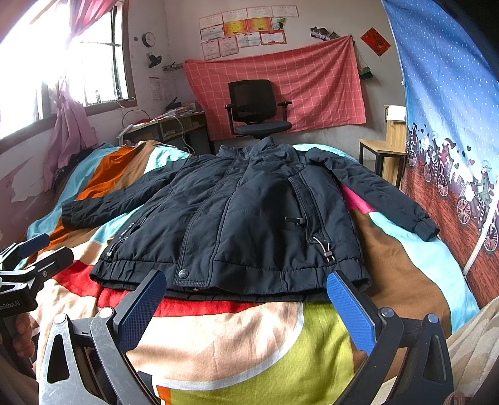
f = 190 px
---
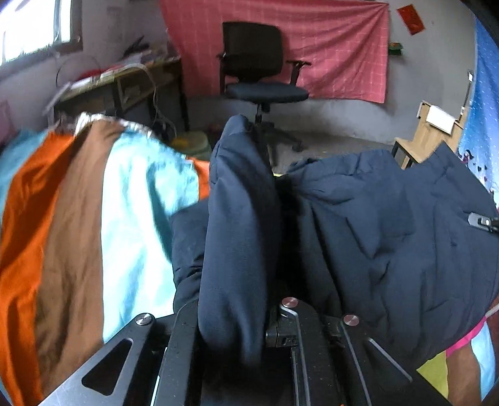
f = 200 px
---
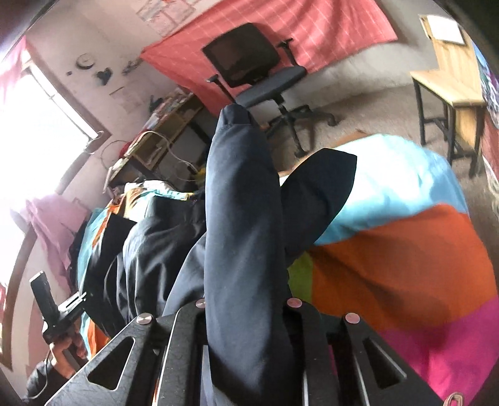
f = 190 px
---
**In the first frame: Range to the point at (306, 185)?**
Approximately 410 mm.

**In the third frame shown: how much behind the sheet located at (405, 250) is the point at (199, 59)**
Approximately 925 mm.

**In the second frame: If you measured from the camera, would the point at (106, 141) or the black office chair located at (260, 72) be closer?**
The point at (106, 141).

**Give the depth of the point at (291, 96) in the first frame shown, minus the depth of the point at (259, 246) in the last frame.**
1605 mm.

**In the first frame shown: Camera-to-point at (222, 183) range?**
Approximately 457 mm.

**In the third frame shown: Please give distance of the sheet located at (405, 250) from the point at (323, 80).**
Approximately 1578 mm.

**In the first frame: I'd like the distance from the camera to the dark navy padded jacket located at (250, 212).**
Approximately 306 mm.

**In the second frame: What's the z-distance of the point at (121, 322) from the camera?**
Approximately 212 mm.

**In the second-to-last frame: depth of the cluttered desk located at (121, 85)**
Approximately 529 mm.

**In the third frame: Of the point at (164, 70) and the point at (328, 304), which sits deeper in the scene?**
The point at (164, 70).

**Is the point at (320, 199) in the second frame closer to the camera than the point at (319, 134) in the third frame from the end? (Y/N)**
Y.

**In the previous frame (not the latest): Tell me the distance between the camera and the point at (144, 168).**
Approximately 340 mm.

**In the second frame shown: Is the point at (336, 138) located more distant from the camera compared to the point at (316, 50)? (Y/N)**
Y.

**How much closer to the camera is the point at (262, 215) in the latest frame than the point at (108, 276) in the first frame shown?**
160 mm.

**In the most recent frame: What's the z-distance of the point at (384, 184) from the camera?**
Approximately 243 mm.

